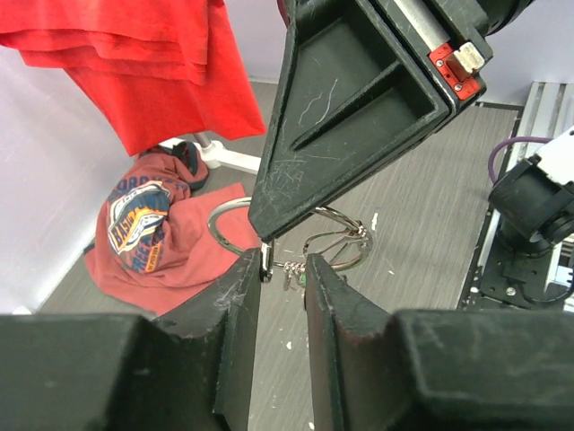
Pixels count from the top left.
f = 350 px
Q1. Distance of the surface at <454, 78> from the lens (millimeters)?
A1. I'd estimate 114mm.

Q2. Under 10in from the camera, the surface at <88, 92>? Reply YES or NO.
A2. NO.

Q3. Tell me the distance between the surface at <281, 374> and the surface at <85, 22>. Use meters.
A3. It comes to 0.533m.

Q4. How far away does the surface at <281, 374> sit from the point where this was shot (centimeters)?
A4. 49.2cm, roughly.

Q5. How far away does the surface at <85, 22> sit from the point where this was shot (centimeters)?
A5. 44.4cm.

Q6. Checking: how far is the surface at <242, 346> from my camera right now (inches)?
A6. The surface at <242, 346> sits about 3.4in away.

